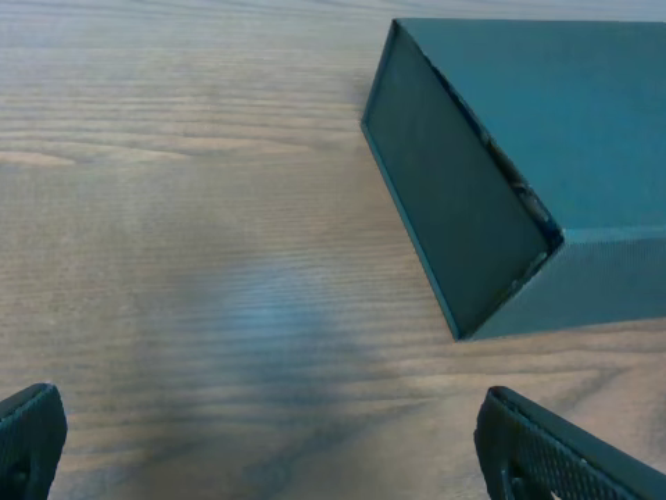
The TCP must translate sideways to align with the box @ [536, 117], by 12.7 centimeters to the right.
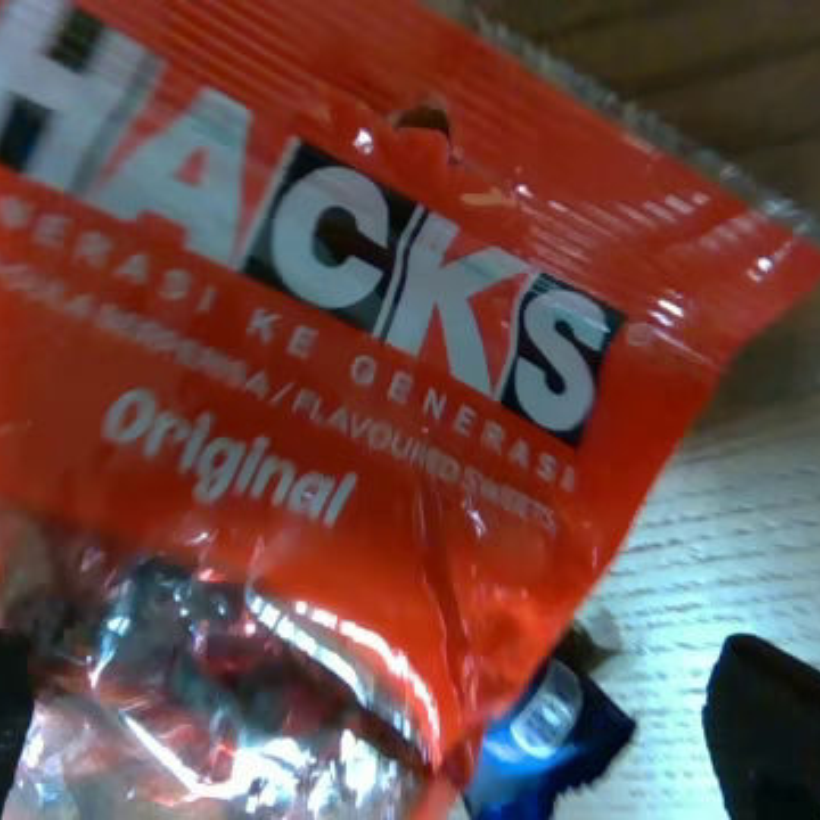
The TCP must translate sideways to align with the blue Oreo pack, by 3.3 centimeters to the right.
